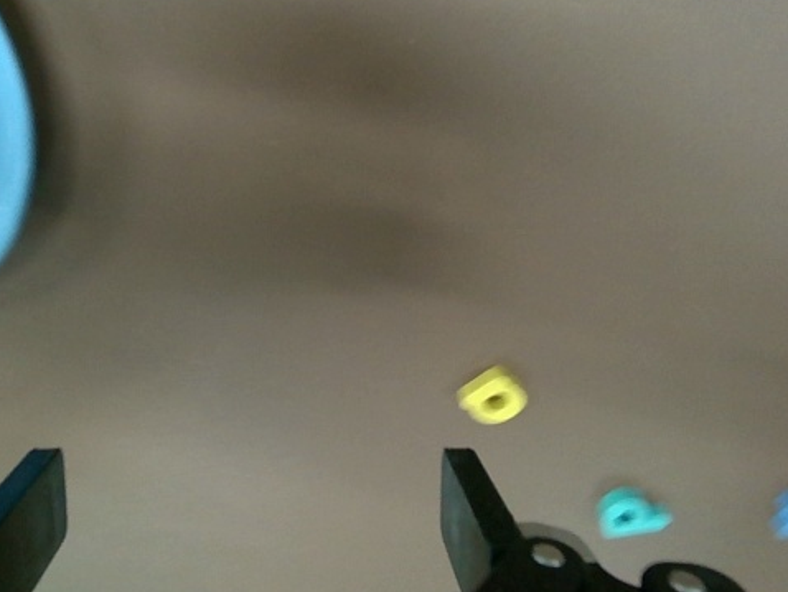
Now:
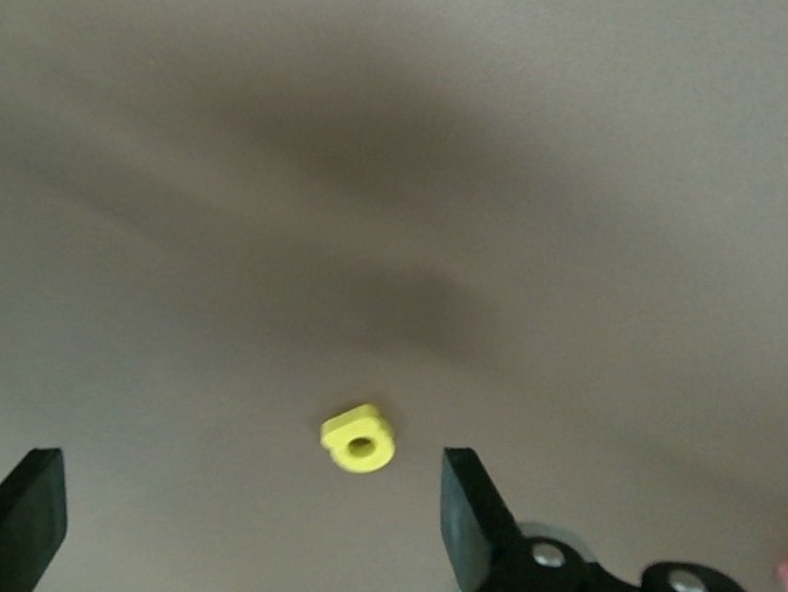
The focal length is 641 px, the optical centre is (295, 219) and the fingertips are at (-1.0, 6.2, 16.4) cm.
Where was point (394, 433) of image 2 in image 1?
[524, 385]
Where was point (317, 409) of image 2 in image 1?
[451, 379]
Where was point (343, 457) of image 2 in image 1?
[480, 413]
